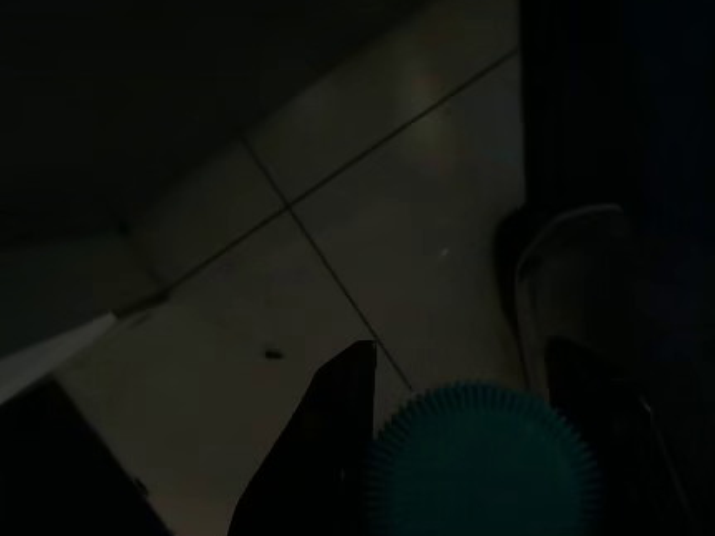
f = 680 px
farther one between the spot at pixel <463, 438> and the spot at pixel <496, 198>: the spot at pixel <496, 198>
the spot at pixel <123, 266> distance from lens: 64.8 cm
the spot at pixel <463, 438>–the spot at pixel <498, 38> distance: 56.7 cm
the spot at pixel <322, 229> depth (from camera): 64.3 cm
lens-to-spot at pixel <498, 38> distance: 58.7 cm
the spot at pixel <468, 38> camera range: 59.2 cm
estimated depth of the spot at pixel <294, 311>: 66.0 cm
